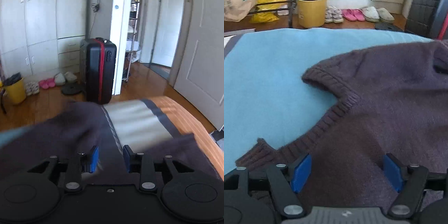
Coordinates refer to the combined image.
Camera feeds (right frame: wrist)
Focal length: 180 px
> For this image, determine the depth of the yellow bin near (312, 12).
about 108.4 centimeters
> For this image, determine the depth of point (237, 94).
about 20.8 centimeters
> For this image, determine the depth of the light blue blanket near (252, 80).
about 22.3 centimeters
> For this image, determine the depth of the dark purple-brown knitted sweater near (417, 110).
about 18.9 centimeters
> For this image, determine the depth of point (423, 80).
about 21.4 centimeters
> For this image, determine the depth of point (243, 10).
about 98.7 centimeters
